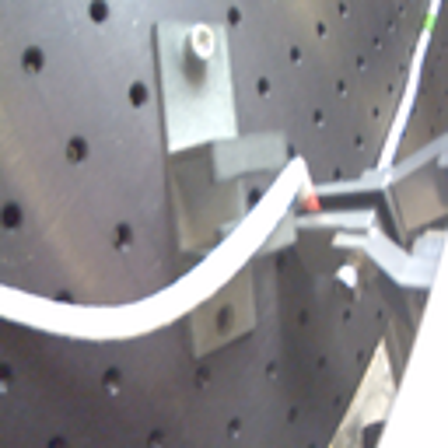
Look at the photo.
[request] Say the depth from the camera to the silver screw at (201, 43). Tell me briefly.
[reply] Depth: 12.4 centimetres.
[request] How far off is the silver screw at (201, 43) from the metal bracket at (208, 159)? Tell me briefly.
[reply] Roughly 4.2 centimetres.
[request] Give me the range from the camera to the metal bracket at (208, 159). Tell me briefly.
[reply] Roughly 10.0 centimetres from the viewpoint.
